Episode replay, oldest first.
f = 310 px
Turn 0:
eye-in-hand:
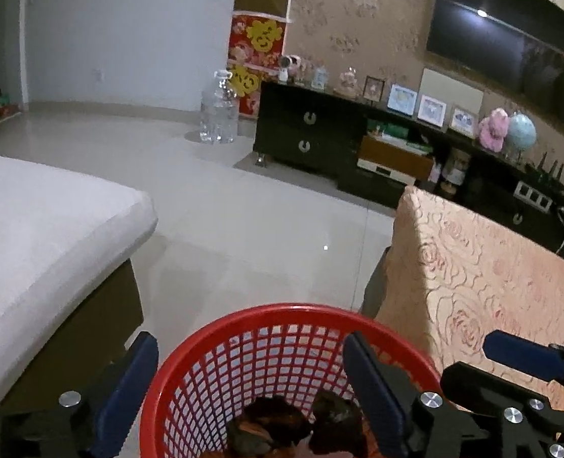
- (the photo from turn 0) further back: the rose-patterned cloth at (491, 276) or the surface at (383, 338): The rose-patterned cloth at (491, 276)
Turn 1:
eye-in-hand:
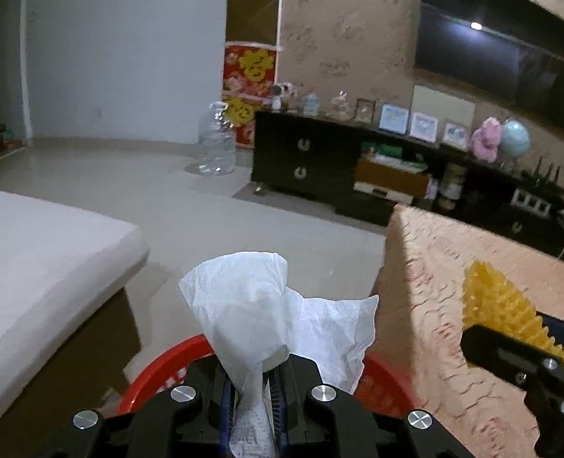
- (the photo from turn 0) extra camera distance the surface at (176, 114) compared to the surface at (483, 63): 81 centimetres
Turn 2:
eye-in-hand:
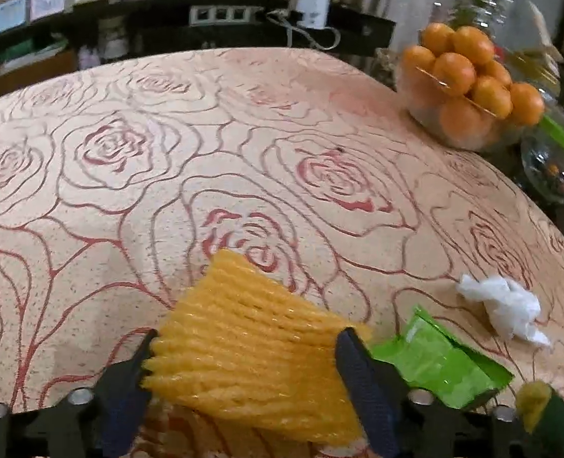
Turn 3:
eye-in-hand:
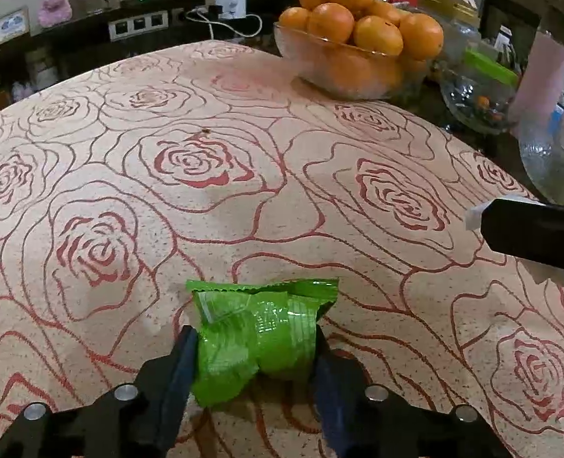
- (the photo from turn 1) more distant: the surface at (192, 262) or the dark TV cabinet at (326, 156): The dark TV cabinet at (326, 156)
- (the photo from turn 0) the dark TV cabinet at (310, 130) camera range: 140 centimetres
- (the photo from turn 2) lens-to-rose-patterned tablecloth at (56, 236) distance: 14 centimetres
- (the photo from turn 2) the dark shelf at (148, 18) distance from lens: 87 centimetres
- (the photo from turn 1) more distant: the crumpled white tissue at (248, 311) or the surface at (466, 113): The surface at (466, 113)
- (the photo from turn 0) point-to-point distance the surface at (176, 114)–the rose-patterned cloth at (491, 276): 211 centimetres
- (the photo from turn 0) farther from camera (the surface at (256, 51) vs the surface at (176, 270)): The surface at (256, 51)
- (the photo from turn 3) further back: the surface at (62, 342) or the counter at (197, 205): The counter at (197, 205)
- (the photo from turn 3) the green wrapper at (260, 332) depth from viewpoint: 11 centimetres
